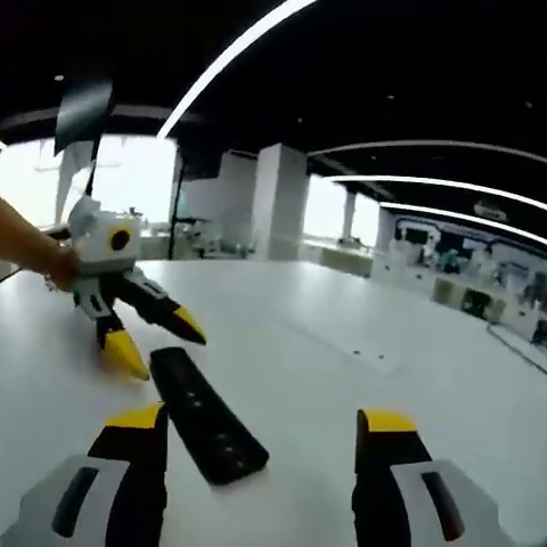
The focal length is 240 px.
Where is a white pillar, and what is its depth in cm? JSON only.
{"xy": [283, 179], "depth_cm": 366.5}
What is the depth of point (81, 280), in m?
0.208
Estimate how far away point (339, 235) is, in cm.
483.5
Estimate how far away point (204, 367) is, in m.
0.235
